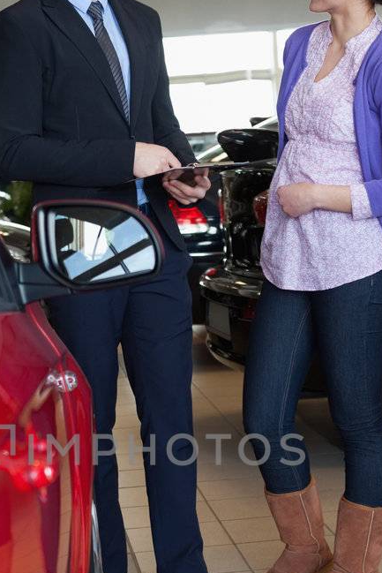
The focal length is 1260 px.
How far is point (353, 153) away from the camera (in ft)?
10.5

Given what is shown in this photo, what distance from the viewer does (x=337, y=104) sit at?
3199 millimetres

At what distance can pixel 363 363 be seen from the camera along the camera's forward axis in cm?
325

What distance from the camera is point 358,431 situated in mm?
3332

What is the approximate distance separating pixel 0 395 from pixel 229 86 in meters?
19.1

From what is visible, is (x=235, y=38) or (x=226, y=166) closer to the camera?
(x=226, y=166)

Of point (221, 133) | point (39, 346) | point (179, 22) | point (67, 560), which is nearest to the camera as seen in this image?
point (67, 560)

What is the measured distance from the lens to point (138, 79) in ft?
10.8

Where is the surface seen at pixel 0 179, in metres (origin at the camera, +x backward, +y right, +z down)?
(-3.36, -0.51, -0.28)

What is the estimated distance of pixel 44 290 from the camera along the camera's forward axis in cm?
198

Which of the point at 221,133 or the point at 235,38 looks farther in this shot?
the point at 235,38

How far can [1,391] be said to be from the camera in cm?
134

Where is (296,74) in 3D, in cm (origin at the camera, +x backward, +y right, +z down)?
(-338, 27, -54)

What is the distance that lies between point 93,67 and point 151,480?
1.05 m

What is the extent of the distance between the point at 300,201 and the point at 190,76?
17.1 m

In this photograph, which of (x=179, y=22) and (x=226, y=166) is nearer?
(x=226, y=166)

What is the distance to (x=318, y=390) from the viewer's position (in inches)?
181

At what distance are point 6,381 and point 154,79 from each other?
6.85 ft

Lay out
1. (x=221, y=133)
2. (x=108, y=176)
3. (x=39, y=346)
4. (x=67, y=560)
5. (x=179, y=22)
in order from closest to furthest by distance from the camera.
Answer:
(x=67, y=560) → (x=39, y=346) → (x=108, y=176) → (x=221, y=133) → (x=179, y=22)

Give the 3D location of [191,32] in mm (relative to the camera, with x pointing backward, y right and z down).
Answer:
(-19375, -8, -3742)

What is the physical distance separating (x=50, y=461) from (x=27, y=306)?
0.54m

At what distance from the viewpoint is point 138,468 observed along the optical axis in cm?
527

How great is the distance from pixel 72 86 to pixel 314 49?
638 mm
